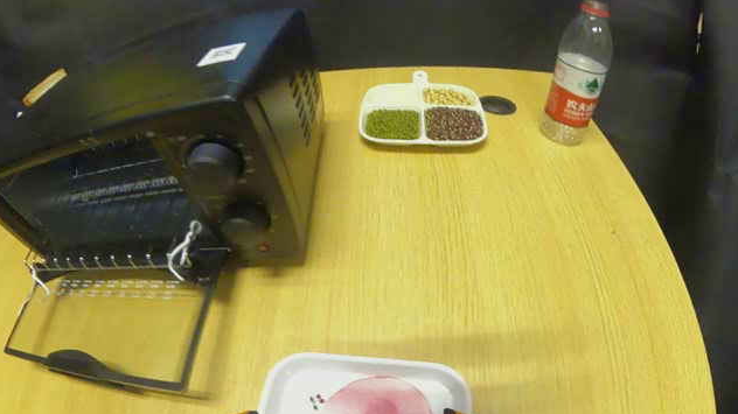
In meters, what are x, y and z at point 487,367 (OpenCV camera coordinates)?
(0.090, 0.133, 0.245)

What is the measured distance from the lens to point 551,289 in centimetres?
29.4

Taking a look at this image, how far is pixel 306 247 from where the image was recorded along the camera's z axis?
13.99 inches

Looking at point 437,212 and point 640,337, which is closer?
point 640,337

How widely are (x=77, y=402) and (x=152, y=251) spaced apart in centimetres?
19.3

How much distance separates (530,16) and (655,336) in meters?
0.648

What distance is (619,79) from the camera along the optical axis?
24.06 inches

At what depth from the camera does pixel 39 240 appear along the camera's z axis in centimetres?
31.7

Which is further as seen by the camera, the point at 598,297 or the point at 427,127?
the point at 427,127

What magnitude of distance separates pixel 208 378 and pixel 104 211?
0.900 feet

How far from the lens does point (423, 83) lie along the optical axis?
54.7 cm

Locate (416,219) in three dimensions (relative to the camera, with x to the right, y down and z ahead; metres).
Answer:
(0.046, 0.014, 0.369)

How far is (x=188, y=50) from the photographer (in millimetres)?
278

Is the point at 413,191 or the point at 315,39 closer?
the point at 413,191

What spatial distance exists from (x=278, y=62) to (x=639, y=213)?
0.414 meters

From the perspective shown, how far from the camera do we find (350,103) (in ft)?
1.854

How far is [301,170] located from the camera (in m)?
0.326
